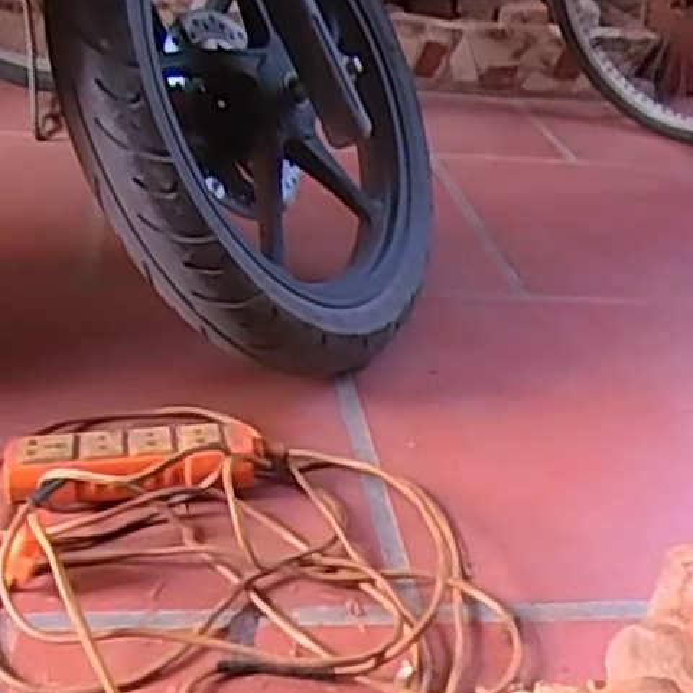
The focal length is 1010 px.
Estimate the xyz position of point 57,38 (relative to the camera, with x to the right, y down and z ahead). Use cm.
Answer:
(-20.8, -22.2, 71.5)

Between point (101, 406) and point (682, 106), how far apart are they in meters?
1.504

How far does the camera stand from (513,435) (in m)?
0.955

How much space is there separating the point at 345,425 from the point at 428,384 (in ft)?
0.378

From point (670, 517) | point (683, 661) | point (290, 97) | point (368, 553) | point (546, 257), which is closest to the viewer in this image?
point (683, 661)

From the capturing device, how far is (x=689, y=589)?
467 millimetres

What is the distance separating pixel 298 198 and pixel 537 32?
119.7cm

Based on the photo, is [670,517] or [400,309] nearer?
[670,517]

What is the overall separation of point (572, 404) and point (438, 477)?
20.3cm

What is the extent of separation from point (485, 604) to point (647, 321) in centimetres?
57.7

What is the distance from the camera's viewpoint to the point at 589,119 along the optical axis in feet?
6.702

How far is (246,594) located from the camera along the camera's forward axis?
0.725m

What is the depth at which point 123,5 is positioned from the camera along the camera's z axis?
2.435ft

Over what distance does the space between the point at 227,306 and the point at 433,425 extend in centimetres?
24.9

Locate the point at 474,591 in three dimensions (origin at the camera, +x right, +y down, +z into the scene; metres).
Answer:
(0.094, 0.180, 0.755)

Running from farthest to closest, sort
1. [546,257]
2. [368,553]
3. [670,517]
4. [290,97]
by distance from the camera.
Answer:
[546,257]
[290,97]
[670,517]
[368,553]

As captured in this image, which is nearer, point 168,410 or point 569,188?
point 168,410

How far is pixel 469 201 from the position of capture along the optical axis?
4.772 feet

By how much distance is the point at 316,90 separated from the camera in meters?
0.993

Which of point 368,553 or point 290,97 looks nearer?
point 368,553

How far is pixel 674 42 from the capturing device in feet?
6.348

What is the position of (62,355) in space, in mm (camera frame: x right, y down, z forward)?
(-283, 9, 999)

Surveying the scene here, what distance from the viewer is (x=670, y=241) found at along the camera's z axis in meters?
1.455
